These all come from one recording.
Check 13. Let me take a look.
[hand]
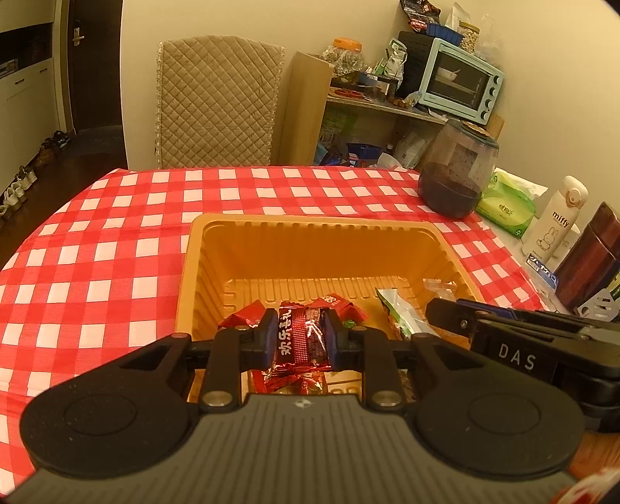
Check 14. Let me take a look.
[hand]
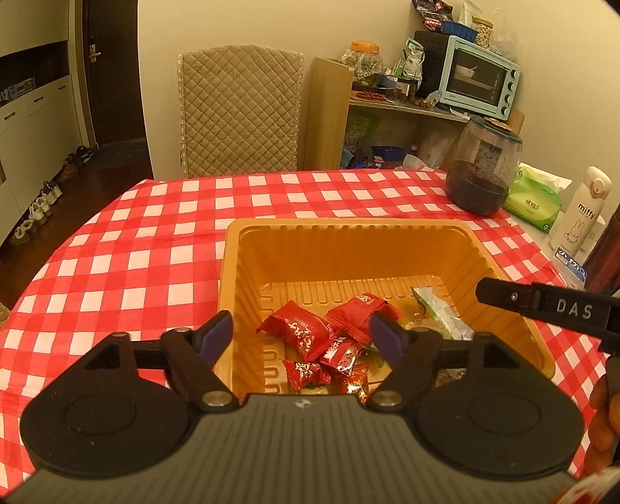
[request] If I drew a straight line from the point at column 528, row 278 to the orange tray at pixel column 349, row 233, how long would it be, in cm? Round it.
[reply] roughly 31 cm
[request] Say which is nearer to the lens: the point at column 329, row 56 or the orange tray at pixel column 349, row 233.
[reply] the orange tray at pixel column 349, row 233
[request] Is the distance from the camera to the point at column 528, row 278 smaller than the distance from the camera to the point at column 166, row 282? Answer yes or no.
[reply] no
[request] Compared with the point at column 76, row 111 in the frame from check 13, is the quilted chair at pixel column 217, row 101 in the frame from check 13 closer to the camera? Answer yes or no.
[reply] yes
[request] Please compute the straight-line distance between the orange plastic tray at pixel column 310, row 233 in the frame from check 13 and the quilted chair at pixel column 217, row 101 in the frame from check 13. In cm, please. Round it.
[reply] roughly 81 cm
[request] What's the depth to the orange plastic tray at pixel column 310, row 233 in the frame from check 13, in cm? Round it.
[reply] roughly 29 cm
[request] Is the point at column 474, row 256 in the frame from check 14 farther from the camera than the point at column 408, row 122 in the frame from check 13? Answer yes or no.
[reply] no
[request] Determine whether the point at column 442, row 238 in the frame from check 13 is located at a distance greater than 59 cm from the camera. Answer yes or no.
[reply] no
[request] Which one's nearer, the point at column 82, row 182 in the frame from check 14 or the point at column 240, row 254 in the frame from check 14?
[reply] the point at column 240, row 254 in the frame from check 14
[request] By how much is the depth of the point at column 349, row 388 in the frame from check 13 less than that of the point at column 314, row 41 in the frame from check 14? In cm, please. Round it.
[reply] 75 cm
